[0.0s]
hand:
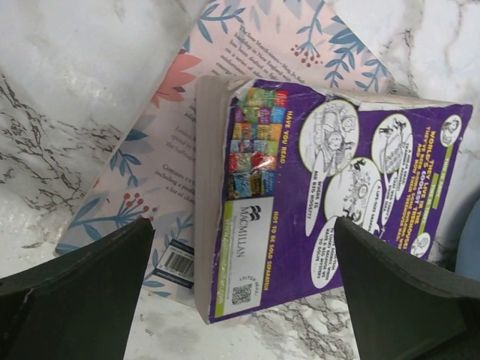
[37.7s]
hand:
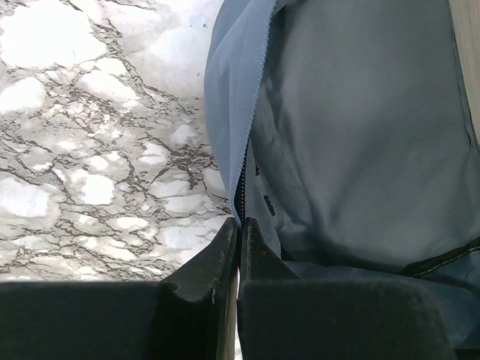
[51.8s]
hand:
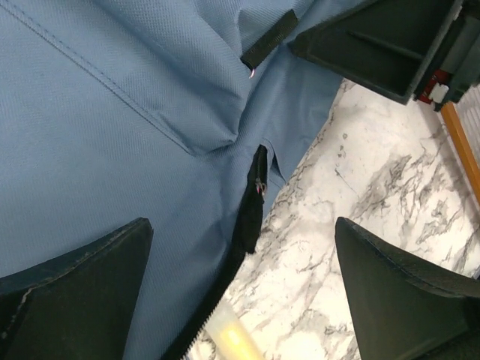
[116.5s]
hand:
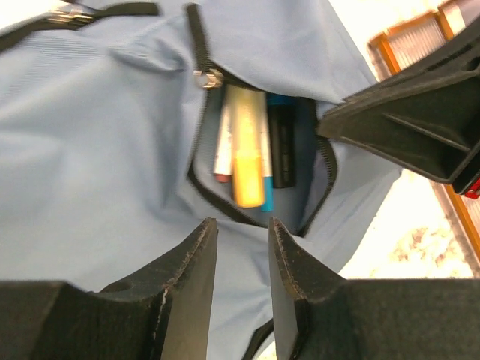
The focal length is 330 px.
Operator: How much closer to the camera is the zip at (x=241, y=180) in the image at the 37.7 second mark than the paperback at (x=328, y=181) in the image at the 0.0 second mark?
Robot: 4.6 cm
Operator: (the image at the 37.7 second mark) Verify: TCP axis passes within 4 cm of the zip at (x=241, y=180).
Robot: yes
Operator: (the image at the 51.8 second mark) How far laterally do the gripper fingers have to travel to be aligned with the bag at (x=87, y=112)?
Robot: left: 7.5 cm
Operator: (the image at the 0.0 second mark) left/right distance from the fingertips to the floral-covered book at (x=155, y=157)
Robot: left: 4.7 cm
